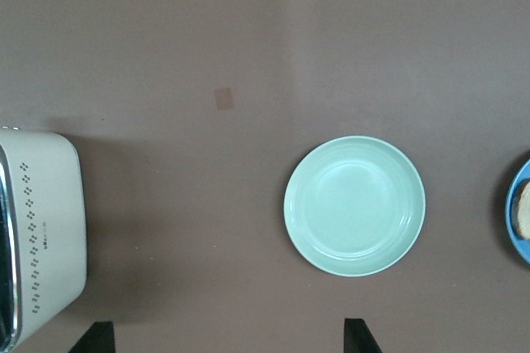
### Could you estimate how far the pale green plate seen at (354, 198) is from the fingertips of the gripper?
About 0.422 m.

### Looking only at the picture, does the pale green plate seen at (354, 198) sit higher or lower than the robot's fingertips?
Higher.

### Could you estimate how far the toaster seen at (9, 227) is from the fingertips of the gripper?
About 0.324 m.

